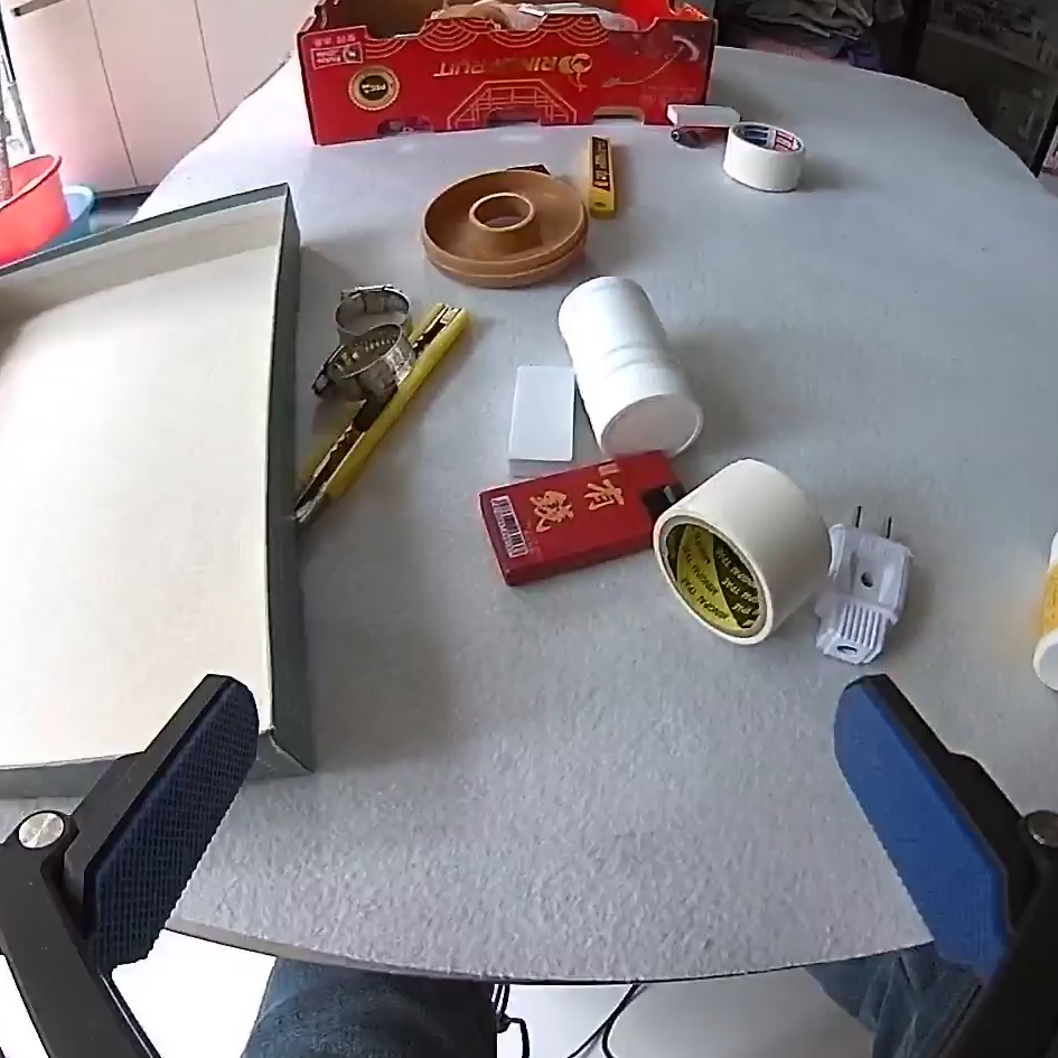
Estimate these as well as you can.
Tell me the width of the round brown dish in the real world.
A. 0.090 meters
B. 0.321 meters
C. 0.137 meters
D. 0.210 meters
A
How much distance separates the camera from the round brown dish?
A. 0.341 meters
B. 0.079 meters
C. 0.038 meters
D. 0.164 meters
A
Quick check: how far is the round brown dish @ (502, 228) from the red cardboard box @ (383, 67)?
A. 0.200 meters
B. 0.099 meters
A
